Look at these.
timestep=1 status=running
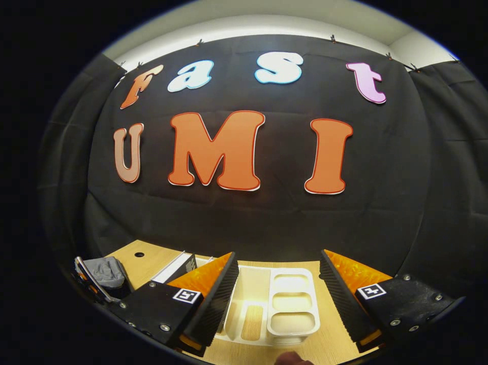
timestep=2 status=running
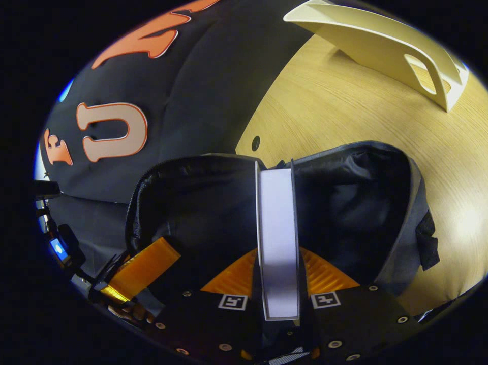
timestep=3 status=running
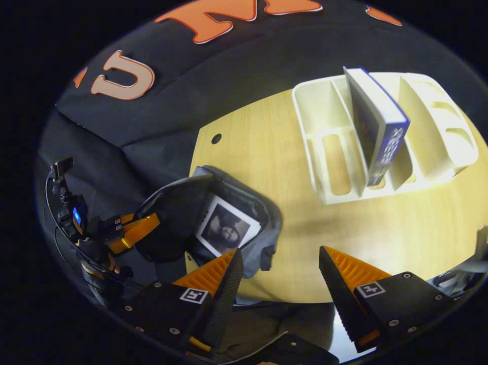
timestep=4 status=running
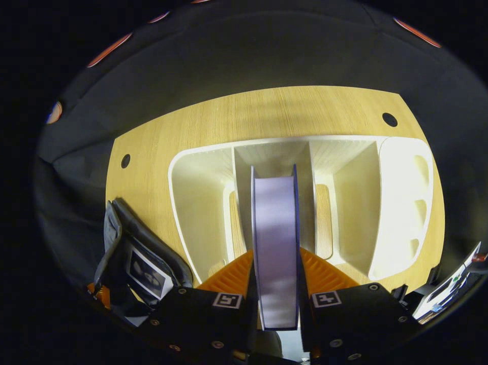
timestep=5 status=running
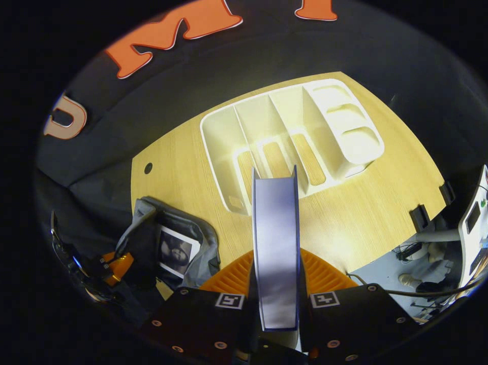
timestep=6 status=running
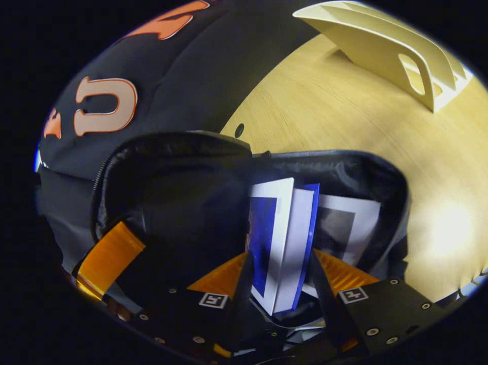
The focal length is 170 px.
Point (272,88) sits 37.3 centimetres from the camera.
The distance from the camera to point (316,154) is 18.2 centimetres.
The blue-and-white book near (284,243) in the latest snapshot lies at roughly 11.7 centimetres from the camera.
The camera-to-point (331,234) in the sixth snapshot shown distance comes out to 16.1 centimetres.
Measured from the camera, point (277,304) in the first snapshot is 23.7 centimetres away.
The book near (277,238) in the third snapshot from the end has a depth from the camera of 12.1 centimetres.
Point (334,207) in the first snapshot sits 52.4 centimetres from the camera.
